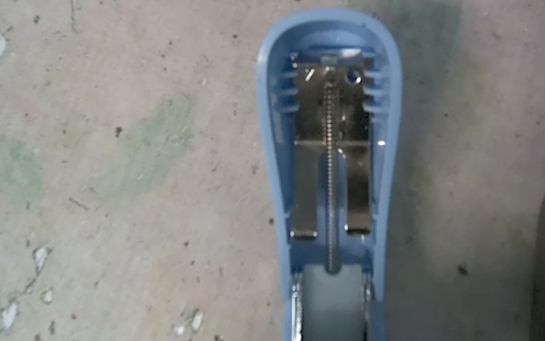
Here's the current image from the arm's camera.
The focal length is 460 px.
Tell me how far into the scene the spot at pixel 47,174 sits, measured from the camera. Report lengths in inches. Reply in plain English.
Estimated at 5.6 inches.
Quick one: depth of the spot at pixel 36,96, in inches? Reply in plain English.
5.7 inches, roughly.
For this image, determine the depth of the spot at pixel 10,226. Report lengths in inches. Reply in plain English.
Approximately 5.6 inches.
